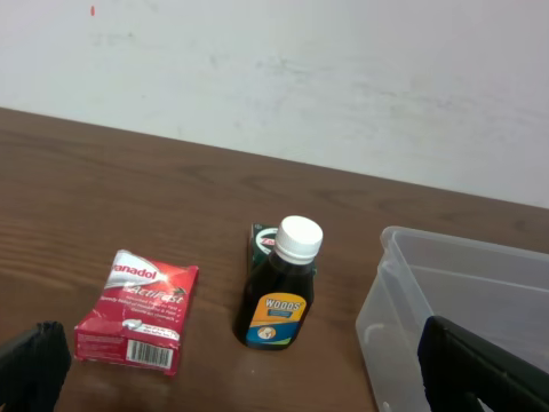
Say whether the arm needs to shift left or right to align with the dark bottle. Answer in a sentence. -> To line up with the dark bottle, the gripper must shift right.
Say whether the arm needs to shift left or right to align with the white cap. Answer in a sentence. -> To line up with the white cap, the gripper must shift right.
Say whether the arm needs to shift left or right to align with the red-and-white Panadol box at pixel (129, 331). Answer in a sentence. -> To line up with the red-and-white Panadol box, the gripper must shift left.
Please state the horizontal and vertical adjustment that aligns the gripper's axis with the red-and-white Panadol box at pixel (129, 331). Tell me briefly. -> It's 69mm left and 110mm down in the gripper's frame.
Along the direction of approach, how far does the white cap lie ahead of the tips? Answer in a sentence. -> The approach depth from the fingertips to the white cap is about 141mm.
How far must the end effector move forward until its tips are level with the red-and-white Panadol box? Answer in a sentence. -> Along where the gripper points, the separation between its tips and the red-and-white Panadol box is 113mm.
